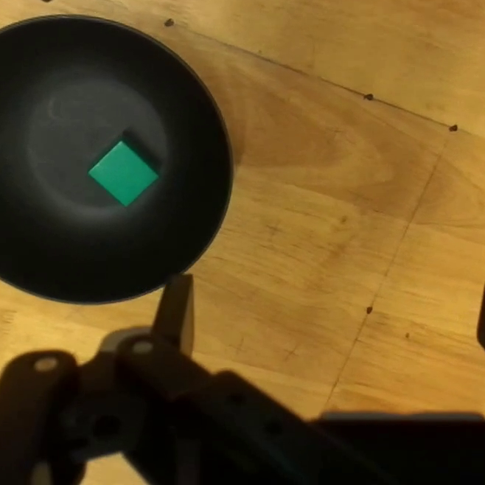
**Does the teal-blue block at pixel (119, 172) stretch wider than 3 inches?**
No.

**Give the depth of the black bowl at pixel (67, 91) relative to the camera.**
13.7 inches.

